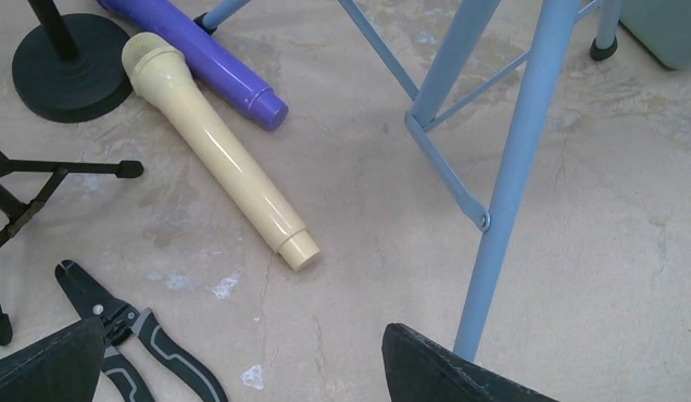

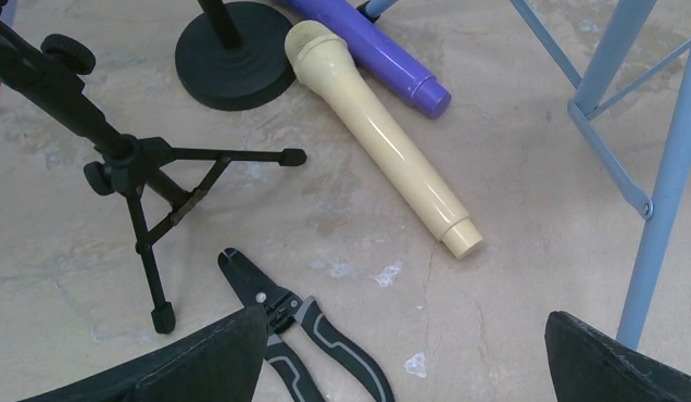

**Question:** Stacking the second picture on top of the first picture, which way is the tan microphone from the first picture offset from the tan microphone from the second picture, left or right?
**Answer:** left

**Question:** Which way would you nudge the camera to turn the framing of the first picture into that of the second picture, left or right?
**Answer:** left

